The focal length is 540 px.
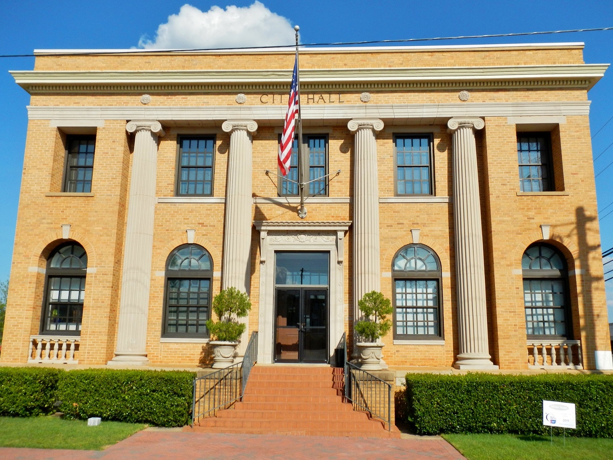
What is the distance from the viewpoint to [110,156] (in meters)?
17.2

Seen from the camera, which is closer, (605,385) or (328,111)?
(605,385)

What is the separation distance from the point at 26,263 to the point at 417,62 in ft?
45.4

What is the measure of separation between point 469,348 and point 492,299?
5.44 feet

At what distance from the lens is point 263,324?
1634 cm

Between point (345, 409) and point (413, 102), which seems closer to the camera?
point (345, 409)

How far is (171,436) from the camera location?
11567mm

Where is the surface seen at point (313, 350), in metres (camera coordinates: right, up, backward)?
(0.20, -3.65, -16.25)

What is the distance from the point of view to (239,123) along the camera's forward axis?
677 inches

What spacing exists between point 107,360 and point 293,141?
8.66m

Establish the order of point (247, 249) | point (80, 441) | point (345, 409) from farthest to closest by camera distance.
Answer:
point (247, 249)
point (345, 409)
point (80, 441)

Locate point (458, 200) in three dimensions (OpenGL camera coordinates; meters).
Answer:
(4.64, 0.91, -16.41)

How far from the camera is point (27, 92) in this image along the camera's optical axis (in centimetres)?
1780

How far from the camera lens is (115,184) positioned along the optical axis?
16945 mm

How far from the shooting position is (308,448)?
10750 mm

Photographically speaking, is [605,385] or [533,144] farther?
[533,144]

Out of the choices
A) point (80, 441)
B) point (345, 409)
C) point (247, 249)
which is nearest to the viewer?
point (80, 441)

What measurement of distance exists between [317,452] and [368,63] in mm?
12034

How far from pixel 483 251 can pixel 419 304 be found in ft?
8.39

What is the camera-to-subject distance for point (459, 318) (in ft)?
51.8

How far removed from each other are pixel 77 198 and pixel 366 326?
9.90m

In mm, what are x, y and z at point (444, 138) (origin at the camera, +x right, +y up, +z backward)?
(4456, 2968, -17365)

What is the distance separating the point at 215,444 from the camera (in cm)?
1091
